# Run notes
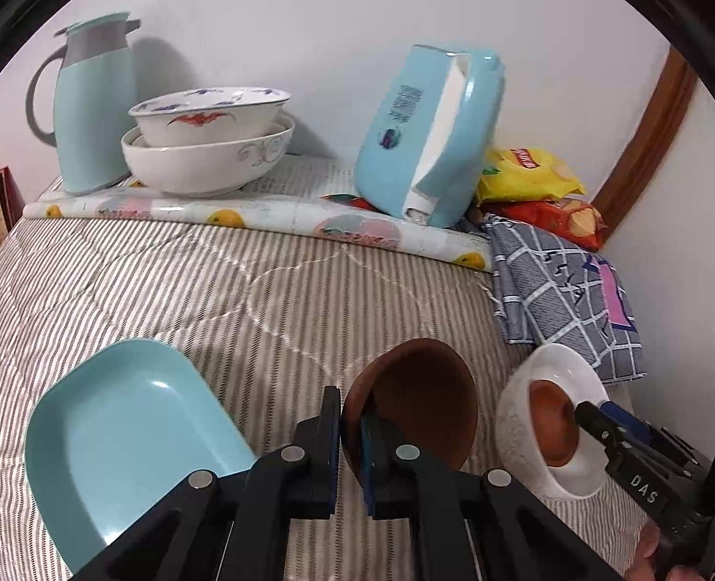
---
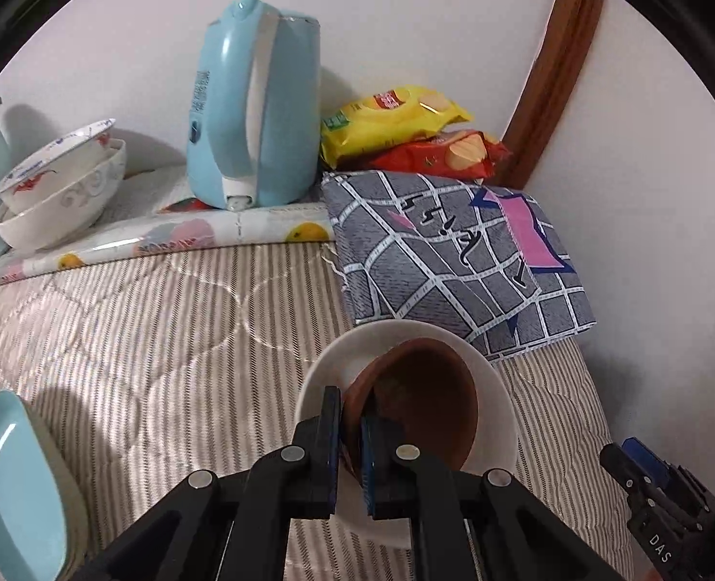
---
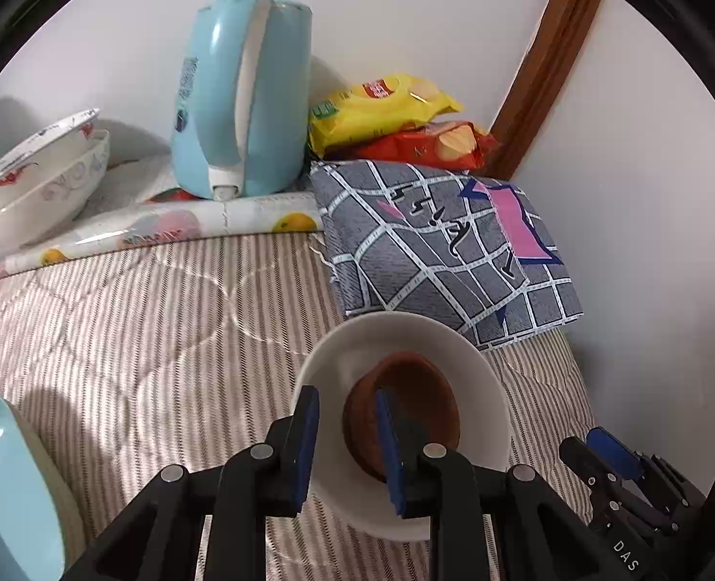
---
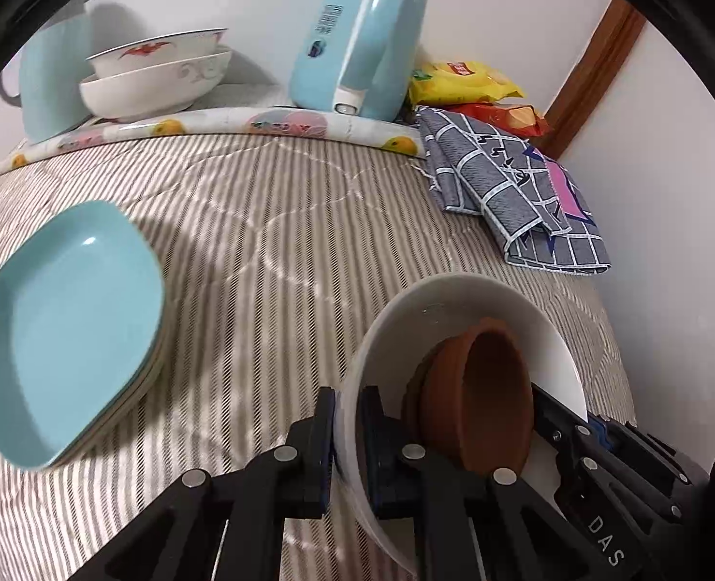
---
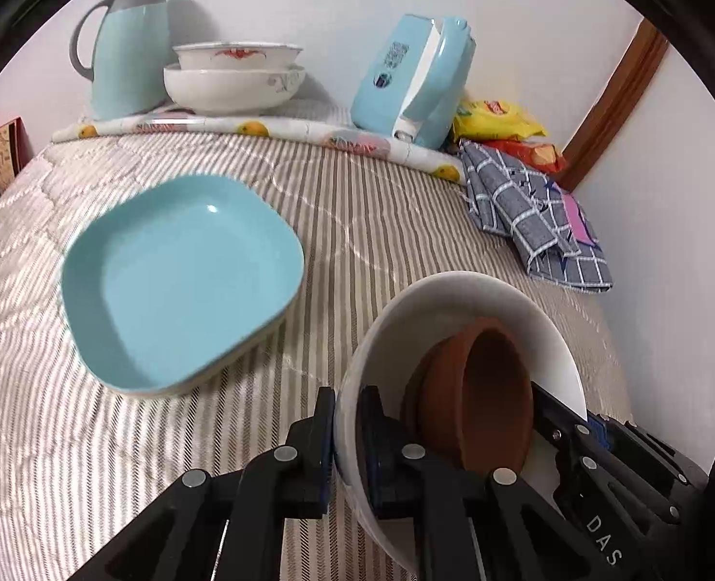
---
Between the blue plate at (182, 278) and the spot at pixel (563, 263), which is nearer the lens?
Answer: the blue plate at (182, 278)
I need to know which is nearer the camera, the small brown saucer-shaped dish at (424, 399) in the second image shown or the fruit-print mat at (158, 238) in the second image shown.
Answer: the small brown saucer-shaped dish
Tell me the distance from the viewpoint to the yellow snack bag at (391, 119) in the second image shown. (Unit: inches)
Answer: 11.7 inches
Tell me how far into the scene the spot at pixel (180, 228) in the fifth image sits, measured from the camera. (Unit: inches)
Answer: 7.3 inches
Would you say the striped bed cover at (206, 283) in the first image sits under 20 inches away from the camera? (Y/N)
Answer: Y
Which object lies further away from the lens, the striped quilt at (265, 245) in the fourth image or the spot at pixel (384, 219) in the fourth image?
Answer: the spot at pixel (384, 219) in the fourth image
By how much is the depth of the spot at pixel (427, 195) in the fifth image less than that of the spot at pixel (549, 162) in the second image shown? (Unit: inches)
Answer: 2.8 inches
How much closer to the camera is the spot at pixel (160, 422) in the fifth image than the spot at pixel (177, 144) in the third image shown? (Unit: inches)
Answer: 3.9 inches
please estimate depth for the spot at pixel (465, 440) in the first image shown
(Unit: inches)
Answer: 4.5 inches
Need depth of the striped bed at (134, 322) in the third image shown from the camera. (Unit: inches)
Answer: 7.0 inches
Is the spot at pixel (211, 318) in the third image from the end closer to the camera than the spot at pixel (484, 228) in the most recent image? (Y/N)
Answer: Y
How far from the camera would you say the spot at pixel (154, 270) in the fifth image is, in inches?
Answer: 6.5 inches
